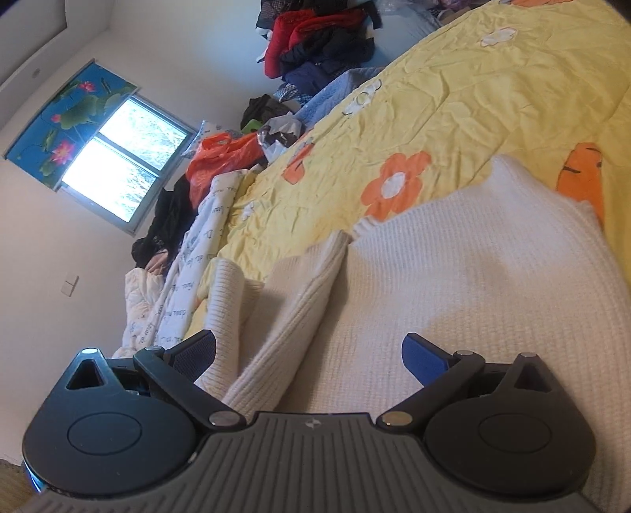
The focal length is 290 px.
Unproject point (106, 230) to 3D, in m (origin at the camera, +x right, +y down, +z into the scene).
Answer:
(-1.539, -0.246, 1.797)

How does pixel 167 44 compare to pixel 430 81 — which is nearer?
pixel 430 81

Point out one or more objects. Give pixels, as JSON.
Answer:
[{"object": "folded-over sleeve", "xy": [299, 292]}, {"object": "window", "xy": [118, 166]}, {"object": "sweater", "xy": [453, 276]}]

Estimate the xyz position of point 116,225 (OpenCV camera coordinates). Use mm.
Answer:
(-1480, -287, 1851)

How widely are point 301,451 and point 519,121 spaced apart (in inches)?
10.65

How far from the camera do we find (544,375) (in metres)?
0.063

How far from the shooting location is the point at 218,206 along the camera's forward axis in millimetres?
726

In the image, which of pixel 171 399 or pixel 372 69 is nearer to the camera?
pixel 171 399

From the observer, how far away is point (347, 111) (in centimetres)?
51.6

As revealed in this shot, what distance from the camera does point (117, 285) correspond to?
1793 mm

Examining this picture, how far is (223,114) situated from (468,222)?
2.815 metres

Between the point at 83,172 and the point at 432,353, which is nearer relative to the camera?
the point at 432,353

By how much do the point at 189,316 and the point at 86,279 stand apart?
5.560 feet

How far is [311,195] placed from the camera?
17.63 inches

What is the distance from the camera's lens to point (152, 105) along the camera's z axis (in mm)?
2061

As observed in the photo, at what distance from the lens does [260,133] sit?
803mm

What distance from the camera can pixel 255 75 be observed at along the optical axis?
7.107 ft

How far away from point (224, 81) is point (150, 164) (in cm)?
104.6
